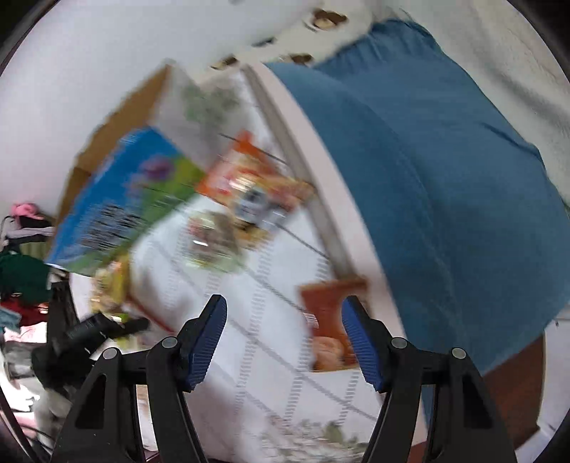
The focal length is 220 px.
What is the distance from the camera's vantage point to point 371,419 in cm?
14.9

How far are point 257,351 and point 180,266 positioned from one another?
13.6 centimetres

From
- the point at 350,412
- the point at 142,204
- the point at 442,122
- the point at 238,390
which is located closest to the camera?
the point at 350,412

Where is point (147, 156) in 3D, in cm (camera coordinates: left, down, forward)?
(13.6, -8.7, 17.9)

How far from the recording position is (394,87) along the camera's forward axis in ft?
1.720

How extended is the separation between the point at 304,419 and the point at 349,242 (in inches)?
6.78

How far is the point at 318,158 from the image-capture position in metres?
0.197

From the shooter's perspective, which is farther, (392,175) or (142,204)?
(142,204)

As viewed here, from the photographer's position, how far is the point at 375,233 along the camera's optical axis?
17.5 cm

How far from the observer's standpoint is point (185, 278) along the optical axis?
240 mm

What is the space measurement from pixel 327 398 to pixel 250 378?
0.078 m

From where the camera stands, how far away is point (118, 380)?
48mm

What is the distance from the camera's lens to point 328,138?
0.627ft

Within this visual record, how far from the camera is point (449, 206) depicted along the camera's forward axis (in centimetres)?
40.3

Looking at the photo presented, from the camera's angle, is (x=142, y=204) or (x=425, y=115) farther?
(x=425, y=115)

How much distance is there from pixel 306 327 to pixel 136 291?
0.845 feet

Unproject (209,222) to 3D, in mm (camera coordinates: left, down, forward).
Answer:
(83, -24, 239)
